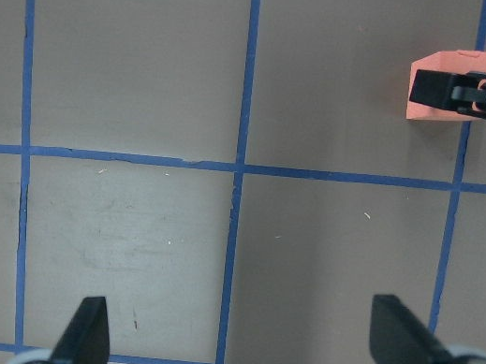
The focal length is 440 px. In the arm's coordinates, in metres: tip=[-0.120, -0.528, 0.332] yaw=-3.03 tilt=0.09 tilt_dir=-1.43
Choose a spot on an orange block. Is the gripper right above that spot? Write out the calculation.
Orange block: pixel (460, 61)
Spot straight below the gripper: (225, 199)
Offset right in the image ≈ 0.219 m
Offset up in the image ≈ 0.134 m
Image right, in the arm's axes = (cos(yaw), sin(yaw)) = (cos(-3.03), sin(-3.03)) = (-0.994, -0.111)
Image up, in the arm's axes = (-sin(yaw), cos(yaw)) = (0.111, -0.994)
Move = offset right × image right + offset up × image up = 0.219 × (-0.994, -0.111) + 0.134 × (0.111, -0.994) = (-0.203, -0.158) m
Target = tip + move = (-0.120, -0.528) + (-0.203, -0.158) = (-0.323, -0.686) m
Length of the move = √((-0.203)² + (-0.158)²) = 0.257 m
Lined up (within 0.02 m)? 0.257 ≥ 0.02, so no
